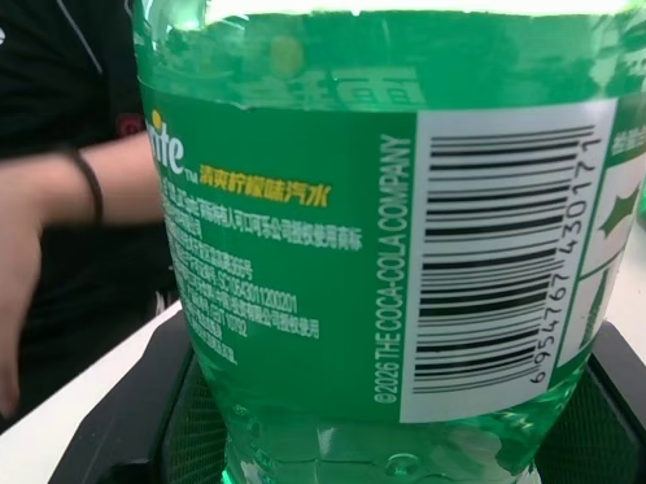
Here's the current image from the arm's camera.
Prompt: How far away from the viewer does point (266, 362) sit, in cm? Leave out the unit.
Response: 5.9

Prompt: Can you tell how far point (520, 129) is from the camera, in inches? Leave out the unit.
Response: 2.2

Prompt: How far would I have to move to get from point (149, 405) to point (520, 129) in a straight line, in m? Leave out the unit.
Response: 0.054

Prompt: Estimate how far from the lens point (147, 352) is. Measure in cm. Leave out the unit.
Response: 7.3

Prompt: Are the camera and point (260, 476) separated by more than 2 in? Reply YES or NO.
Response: YES

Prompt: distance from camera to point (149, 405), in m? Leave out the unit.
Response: 0.063

